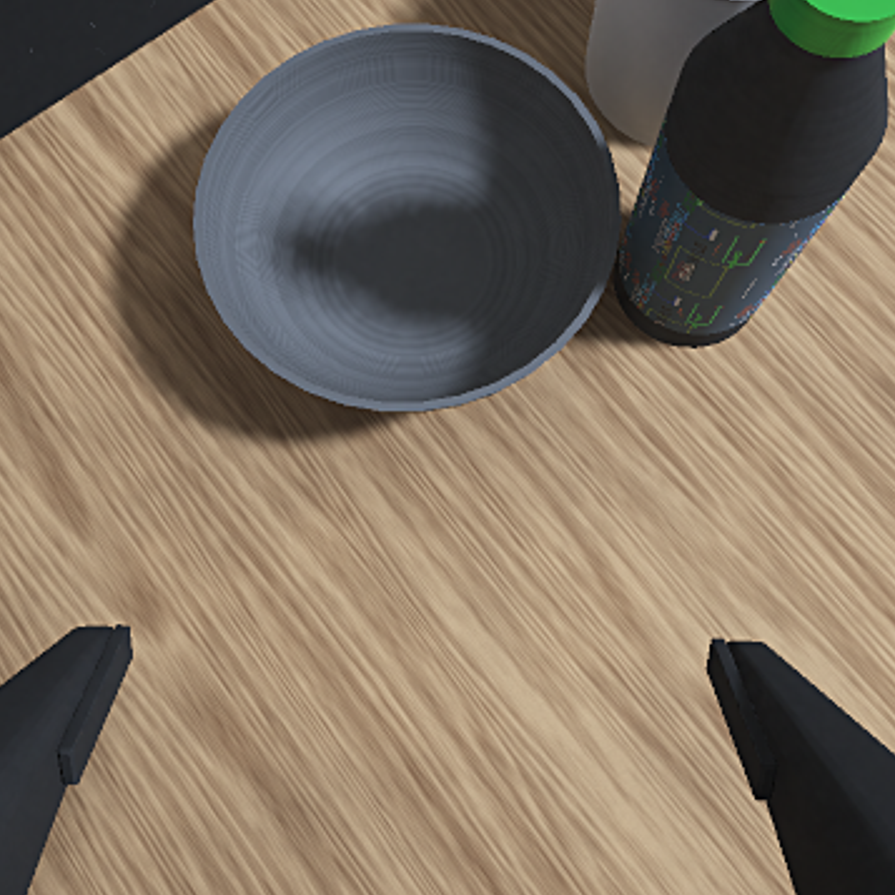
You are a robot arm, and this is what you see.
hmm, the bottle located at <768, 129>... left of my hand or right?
right
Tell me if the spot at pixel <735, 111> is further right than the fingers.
yes
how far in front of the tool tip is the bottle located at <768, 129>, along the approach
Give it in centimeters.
12.3 cm
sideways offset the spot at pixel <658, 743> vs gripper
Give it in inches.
3.1 in right
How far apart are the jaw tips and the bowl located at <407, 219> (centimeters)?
25.5 cm
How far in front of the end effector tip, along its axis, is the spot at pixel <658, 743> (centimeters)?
13.0 cm
